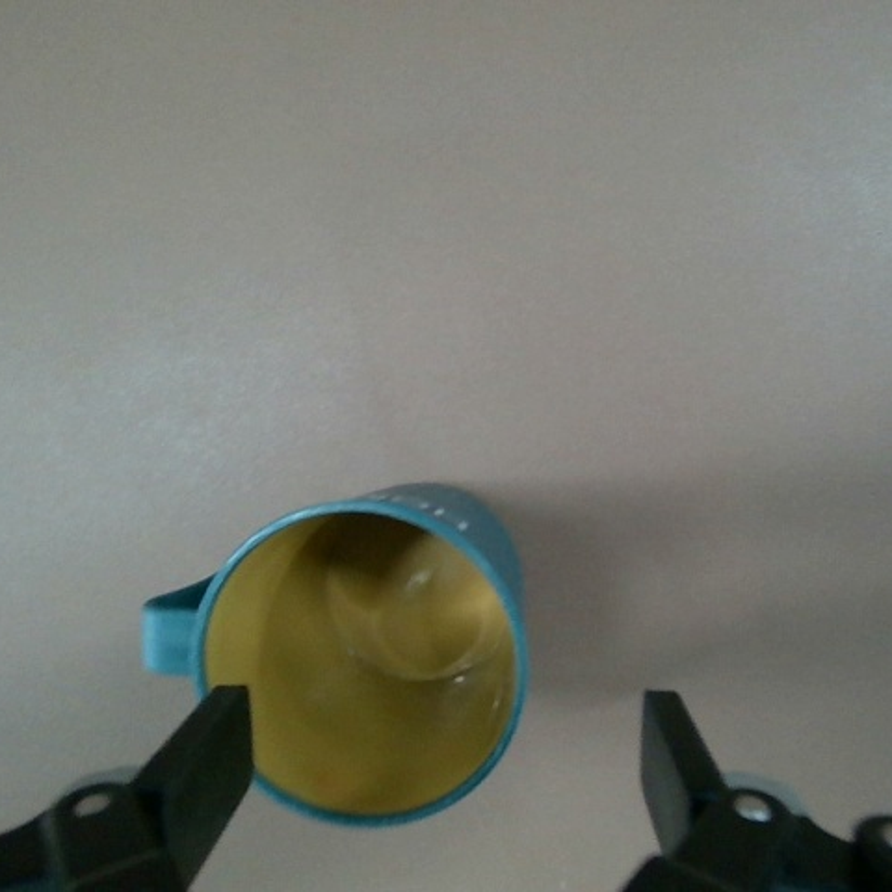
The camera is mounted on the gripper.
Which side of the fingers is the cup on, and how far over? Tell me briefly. 1.5 inches to the left, approximately.
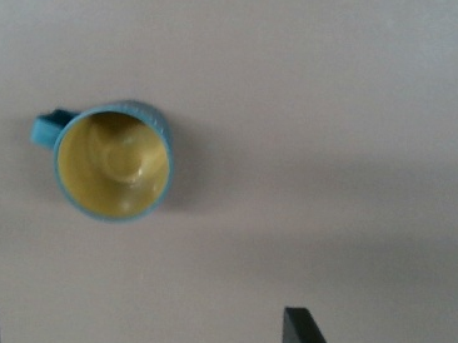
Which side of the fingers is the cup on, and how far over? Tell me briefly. 1.7 inches to the left, approximately.
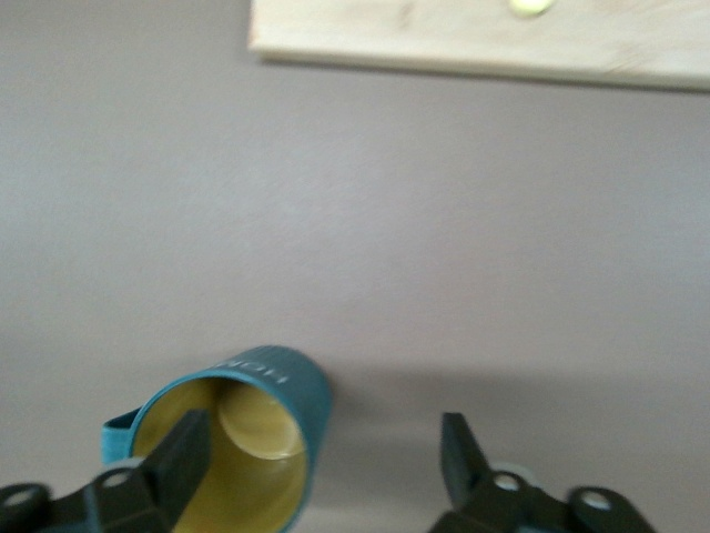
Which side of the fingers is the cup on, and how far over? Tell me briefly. 1.6 inches to the left, approximately.
